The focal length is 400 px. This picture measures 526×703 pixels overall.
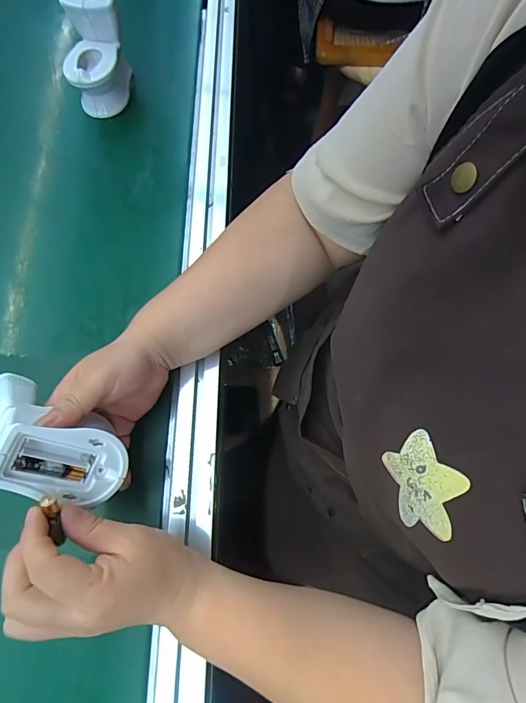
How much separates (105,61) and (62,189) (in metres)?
0.162

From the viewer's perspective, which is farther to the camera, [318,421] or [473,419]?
[318,421]

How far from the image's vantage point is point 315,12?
34.59 inches

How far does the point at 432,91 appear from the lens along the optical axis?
0.778 ft

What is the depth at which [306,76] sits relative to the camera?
1.266 meters

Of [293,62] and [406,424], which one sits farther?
[293,62]

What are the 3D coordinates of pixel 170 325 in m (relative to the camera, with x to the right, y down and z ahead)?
(-0.082, -0.022, 0.350)

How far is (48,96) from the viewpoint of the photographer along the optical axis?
1.756 feet

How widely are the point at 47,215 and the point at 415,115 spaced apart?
40.6 centimetres

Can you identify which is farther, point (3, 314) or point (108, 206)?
point (108, 206)

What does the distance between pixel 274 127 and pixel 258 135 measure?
6.2cm

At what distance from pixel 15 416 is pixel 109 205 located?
0.968 ft

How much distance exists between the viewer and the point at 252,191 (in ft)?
4.963

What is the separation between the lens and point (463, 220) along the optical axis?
0.748 feet

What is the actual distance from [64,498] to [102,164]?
1.363 feet

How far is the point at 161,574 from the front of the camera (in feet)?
0.863

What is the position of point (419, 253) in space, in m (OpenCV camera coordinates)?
(0.099, -0.061, 0.255)

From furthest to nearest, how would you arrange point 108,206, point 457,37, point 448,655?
point 108,206 > point 448,655 > point 457,37

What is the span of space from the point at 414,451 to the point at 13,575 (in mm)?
262

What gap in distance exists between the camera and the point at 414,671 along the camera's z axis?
26.1cm

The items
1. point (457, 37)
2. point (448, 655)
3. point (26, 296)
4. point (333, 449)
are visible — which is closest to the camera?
point (457, 37)

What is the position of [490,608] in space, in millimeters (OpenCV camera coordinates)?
(129, 146, 222)

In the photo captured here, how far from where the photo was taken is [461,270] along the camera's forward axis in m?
0.232
